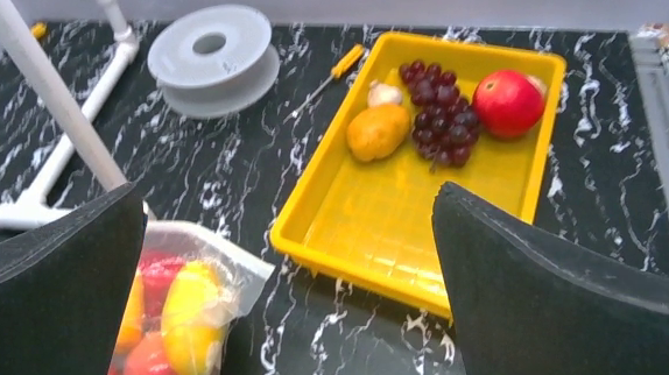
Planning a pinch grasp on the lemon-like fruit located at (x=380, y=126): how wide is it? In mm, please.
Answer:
81
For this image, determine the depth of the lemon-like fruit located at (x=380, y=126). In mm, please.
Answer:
624
